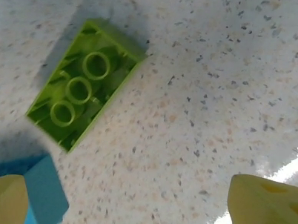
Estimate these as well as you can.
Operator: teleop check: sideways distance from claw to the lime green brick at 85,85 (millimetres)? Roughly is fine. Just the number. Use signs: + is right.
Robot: -20
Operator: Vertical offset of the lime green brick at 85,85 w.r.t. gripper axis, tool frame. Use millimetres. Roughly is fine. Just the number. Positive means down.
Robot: -7
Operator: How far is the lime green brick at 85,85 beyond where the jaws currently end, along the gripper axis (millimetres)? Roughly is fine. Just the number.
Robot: 59
